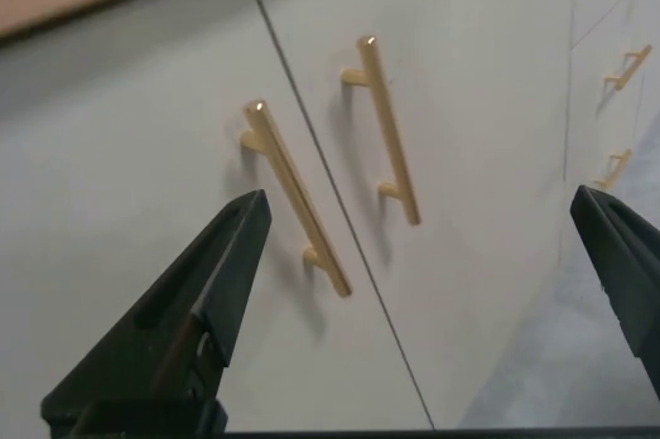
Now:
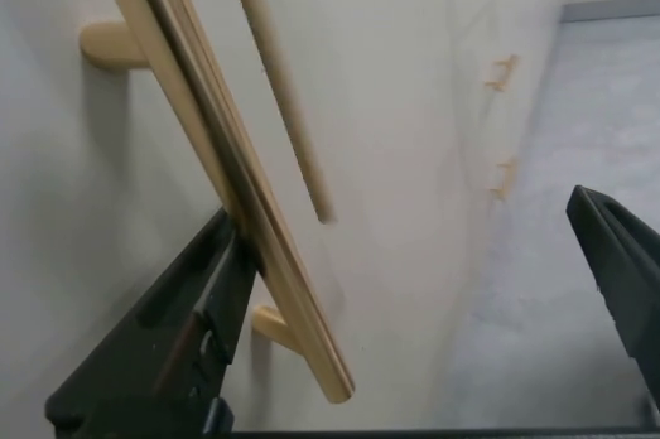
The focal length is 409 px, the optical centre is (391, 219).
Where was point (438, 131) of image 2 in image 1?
[535, 138]
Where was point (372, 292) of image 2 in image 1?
[449, 271]
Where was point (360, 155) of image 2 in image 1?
[452, 171]
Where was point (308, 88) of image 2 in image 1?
[416, 131]
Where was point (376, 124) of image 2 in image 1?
[470, 144]
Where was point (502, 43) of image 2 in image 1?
[639, 31]
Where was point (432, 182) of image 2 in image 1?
[521, 183]
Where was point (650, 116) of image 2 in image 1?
out of view
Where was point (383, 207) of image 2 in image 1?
[467, 208]
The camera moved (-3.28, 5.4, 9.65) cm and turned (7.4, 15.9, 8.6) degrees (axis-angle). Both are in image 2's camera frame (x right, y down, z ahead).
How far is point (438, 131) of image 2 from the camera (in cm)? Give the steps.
Same point in image 1: (535, 138)
Lens distortion: small
Without the rotation = (535, 138) rotated by (-7.4, -15.9, -8.6) degrees = (406, 184)
Disparity in y = 184 - 131 = 53 px
Pixels from centre = 184 - 219 = -35 px
Depth = (focal length * move down - pixels from centre * move ahead) / disparity = (409 * 5.4 - (-35) * 9.65) / 53 = (2208.6 - (-337.75)) / 53 = 2546.35 / 53 = 48.0 cm
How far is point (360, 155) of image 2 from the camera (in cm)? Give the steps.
Same point in image 1: (452, 171)
Lens distortion: small
Without the rotation = (452, 171) rotated by (-7.4, -15.9, -8.6) degrees = (334, 224)
Disparity in y = 224 - 155 = 69 px
Pixels from centre = 224 - 219 = 5 px
Depth = (focal length * move down - pixels from centre * move ahead) / disparity = (409 * 5.4 - 5 * 9.65) / 69 = (2208.6 - 48.25) / 69 = 2160.35 / 69 = 31.3 cm
